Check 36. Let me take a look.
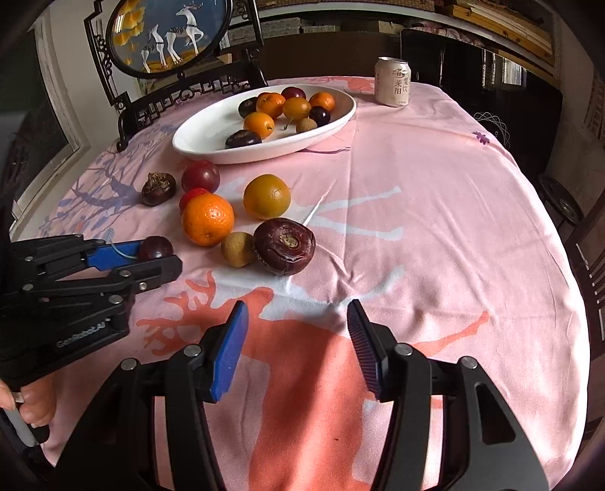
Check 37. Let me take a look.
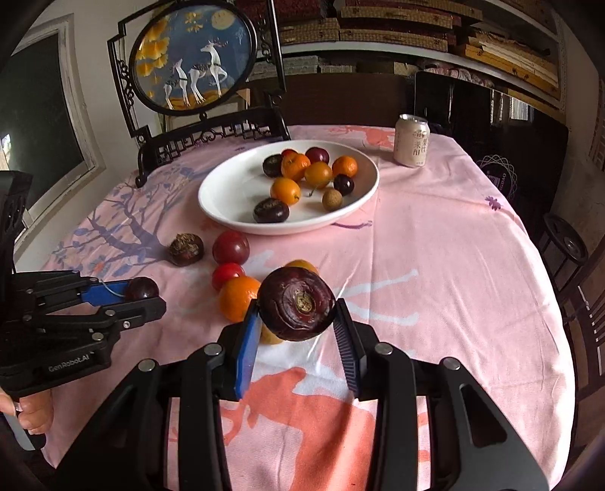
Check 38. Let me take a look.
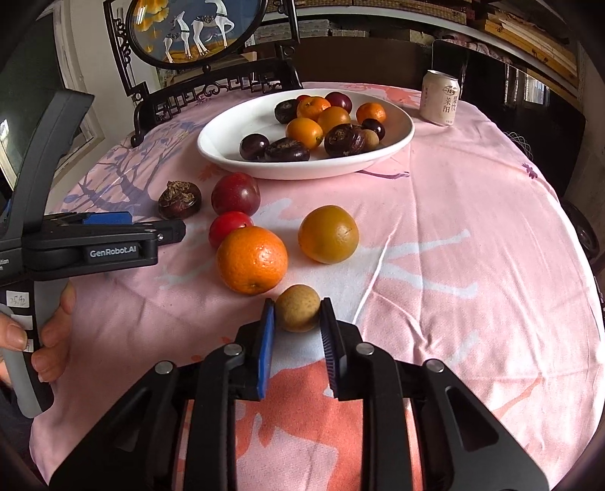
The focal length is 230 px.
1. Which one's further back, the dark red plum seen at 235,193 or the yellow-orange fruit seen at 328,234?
the dark red plum
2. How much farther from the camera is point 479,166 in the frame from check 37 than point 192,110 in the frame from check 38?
15.7 inches
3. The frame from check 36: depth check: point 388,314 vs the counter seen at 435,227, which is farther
the counter seen at 435,227
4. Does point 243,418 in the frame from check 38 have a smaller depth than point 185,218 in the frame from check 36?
yes
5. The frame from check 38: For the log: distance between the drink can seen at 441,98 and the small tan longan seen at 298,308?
approximately 14.6 inches
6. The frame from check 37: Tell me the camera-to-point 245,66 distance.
approximately 15.6 inches
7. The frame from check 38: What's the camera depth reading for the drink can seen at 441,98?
approximately 10.1 inches
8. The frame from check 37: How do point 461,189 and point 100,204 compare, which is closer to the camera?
point 461,189
